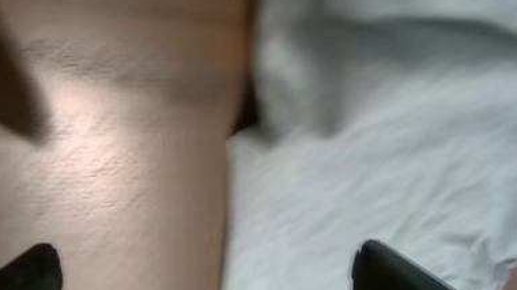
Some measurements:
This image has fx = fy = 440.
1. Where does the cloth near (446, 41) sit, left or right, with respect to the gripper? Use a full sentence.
In the photo, the cloth is found to the right of the gripper.
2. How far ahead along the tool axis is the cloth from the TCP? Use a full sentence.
To be level with the cloth, the gripper must still advance 5.5 centimetres.
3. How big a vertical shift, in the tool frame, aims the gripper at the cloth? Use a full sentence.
Measured in the wrist cam image, the cloth's vertical distance from the end effector's aim line is 3.3 centimetres up.
